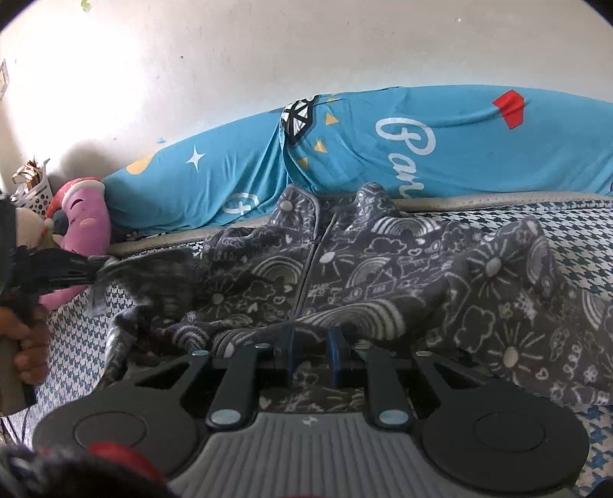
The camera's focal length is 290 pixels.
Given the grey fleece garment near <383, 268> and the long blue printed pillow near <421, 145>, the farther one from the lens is the long blue printed pillow.
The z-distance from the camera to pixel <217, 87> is 455mm.
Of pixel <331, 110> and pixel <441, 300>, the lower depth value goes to pixel <441, 300>.
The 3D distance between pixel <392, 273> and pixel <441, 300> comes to 81mm.
